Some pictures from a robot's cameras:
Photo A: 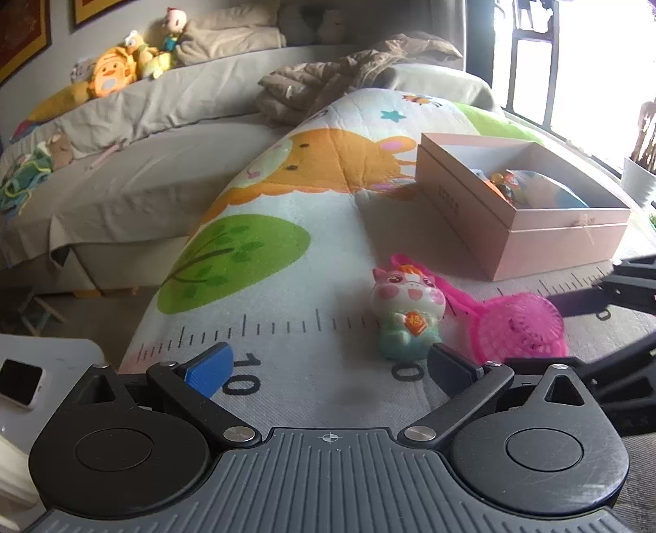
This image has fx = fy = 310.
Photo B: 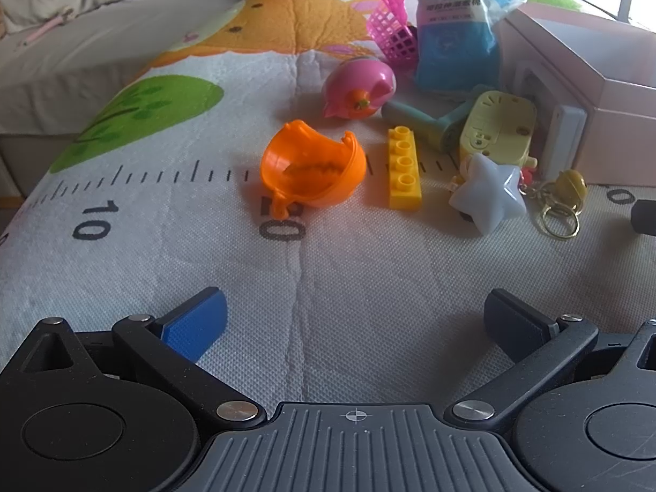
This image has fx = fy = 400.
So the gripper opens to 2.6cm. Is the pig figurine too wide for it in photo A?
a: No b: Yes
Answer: b
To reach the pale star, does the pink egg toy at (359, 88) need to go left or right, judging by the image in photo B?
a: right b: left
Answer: a
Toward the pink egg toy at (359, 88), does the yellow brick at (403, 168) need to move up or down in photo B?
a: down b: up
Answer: b
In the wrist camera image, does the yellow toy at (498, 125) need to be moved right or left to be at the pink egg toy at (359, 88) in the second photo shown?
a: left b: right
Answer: a
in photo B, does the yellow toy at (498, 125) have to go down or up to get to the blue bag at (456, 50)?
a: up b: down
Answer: a
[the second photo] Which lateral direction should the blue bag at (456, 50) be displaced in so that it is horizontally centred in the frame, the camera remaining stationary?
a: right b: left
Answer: b
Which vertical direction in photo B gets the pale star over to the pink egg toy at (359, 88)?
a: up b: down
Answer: a
